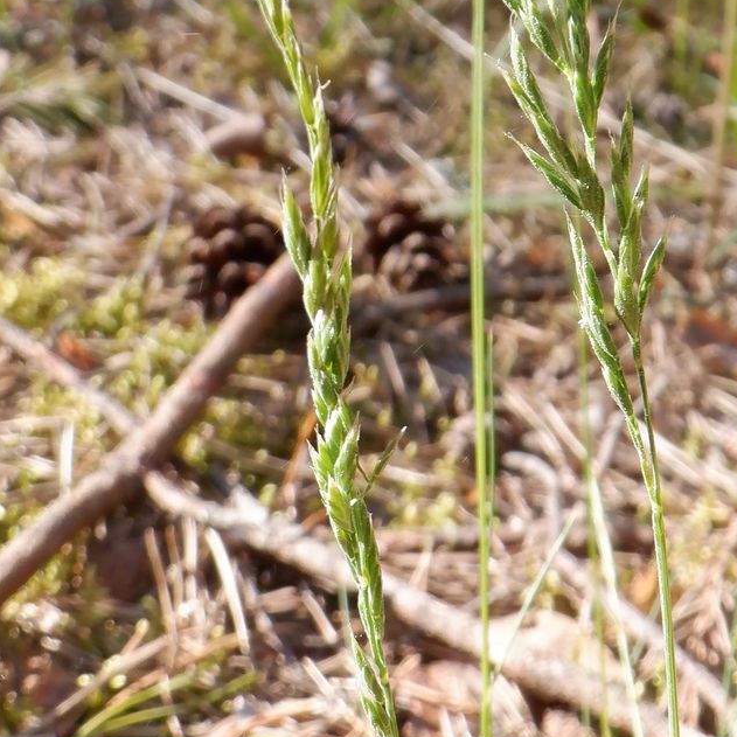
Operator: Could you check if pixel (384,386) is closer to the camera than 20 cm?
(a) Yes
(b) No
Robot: (b) No
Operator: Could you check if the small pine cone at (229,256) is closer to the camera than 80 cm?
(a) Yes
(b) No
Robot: (a) Yes
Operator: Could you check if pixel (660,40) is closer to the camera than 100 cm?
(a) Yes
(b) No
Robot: (a) Yes
